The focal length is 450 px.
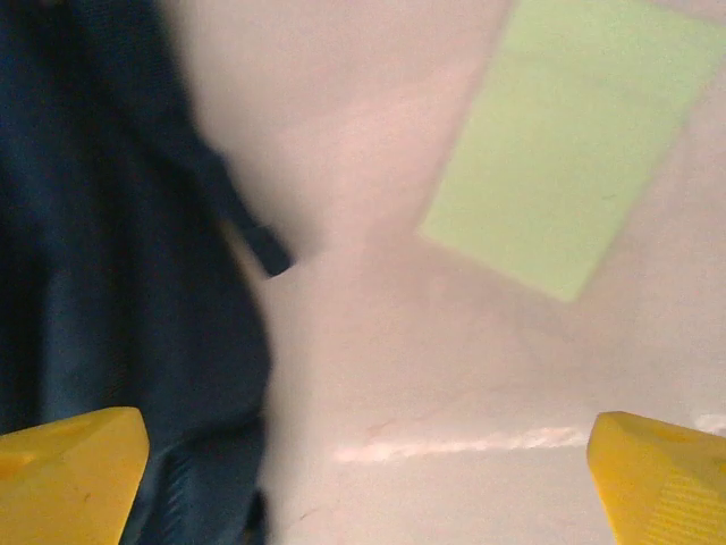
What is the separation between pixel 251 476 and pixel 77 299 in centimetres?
9.8

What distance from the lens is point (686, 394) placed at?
0.431ft

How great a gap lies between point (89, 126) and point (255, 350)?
3.68 inches

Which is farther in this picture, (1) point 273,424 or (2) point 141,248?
(1) point 273,424

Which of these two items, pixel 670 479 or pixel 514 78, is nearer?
pixel 670 479

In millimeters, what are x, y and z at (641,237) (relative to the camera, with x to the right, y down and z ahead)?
(80, -10, 125)

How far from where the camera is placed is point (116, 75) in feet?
0.473

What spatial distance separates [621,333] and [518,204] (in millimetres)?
49

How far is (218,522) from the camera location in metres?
0.166

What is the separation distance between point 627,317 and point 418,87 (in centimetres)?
9.3

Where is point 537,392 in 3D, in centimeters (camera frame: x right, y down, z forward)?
(5.8, 3.9, 14.6)

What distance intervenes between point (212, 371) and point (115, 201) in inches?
2.56

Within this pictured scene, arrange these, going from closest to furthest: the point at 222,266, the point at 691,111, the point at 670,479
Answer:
1. the point at 670,479
2. the point at 691,111
3. the point at 222,266

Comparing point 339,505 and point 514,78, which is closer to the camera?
point 514,78

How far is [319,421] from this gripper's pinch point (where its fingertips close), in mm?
90

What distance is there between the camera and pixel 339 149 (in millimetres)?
149

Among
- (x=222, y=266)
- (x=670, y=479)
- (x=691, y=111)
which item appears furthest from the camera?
(x=222, y=266)

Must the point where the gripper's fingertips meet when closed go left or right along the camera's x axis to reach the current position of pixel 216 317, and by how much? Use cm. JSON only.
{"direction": "left", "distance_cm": 5.2}

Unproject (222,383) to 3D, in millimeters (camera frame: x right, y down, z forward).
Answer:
(-50, 40, 161)

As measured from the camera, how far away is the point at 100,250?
126 millimetres

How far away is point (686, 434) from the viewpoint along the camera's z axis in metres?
0.079

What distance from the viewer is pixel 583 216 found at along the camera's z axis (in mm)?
129

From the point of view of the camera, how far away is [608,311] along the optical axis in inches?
5.24

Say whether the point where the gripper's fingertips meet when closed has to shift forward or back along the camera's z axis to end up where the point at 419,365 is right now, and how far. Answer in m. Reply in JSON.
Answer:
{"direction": "forward", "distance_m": 0.064}

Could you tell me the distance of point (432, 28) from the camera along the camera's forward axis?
0.427 ft

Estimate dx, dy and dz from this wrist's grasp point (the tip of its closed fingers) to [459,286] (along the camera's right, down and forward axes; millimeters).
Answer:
(31, -29, 52)

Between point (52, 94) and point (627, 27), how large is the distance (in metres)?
0.158
